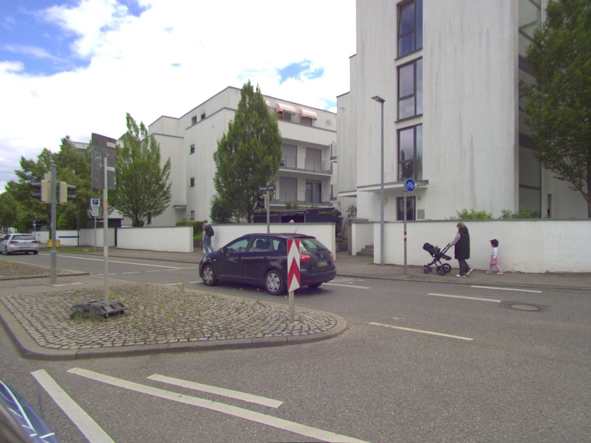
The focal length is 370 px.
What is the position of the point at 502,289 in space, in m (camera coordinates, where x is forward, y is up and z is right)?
(8.88, -1.62, 5.09)

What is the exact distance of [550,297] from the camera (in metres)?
7.73

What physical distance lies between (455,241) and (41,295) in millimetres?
10551

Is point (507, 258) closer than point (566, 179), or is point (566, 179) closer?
point (507, 258)

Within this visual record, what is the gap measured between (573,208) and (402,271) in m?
8.17

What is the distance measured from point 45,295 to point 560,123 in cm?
1447

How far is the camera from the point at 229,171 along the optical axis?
22087mm

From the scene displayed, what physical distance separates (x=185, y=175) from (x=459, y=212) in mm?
28473

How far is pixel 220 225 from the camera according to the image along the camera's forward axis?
24770 mm

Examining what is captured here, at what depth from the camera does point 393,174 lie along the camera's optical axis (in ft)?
55.8

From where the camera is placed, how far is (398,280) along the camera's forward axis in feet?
35.3

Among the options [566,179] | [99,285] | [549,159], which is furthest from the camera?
[566,179]

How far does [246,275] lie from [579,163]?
36.1 feet

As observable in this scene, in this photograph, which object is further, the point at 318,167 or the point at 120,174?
the point at 318,167

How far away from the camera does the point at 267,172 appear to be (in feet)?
69.7

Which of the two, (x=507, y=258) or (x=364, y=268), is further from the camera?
(x=507, y=258)

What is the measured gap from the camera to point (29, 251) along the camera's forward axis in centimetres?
2444

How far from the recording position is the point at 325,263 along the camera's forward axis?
299 inches

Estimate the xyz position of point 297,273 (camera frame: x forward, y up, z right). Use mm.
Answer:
(8144, -1119, 54)

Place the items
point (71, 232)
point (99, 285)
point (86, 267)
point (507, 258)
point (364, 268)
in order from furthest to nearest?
point (71, 232), point (86, 267), point (507, 258), point (99, 285), point (364, 268)

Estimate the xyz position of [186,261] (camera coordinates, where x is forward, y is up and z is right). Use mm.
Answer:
(18360, -1898, -5332)

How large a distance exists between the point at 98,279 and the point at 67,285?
1.13 meters

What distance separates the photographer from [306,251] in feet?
30.8
